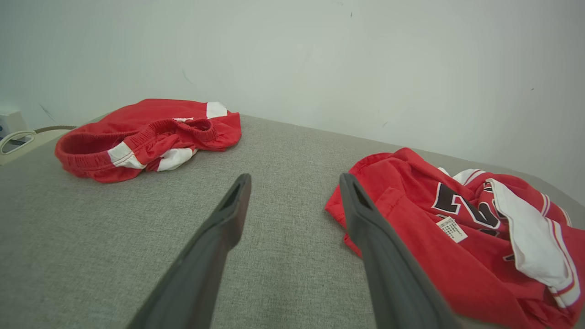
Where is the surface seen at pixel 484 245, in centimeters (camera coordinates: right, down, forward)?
(19.2, 8.7, 21.2)

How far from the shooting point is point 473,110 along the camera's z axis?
0.60 meters

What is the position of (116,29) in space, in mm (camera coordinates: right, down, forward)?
(-432, -319, 529)

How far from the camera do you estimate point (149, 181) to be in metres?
0.23

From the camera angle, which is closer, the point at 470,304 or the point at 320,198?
the point at 470,304

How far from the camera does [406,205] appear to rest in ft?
0.73

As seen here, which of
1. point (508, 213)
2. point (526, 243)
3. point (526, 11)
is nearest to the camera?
point (526, 243)

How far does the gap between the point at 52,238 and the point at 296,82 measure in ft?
1.74

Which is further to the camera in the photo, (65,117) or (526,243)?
(65,117)

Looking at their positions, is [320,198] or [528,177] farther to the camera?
[528,177]

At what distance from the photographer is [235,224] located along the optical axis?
84 millimetres

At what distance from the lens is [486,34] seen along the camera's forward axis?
1.697 ft

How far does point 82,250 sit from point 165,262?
0.221 ft

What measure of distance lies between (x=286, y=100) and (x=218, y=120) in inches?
11.66

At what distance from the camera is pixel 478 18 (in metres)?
0.50

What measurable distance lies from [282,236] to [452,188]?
21.8 cm

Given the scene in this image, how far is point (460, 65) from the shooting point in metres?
0.55

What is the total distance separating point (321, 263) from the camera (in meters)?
0.19

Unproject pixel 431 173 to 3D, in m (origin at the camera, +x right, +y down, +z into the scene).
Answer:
(0.174, 0.019, 0.273)

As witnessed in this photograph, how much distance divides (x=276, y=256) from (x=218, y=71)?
519mm

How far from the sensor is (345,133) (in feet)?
2.11

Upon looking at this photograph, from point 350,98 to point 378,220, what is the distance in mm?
568

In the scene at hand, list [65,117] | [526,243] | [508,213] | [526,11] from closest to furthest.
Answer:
[526,243]
[508,213]
[526,11]
[65,117]
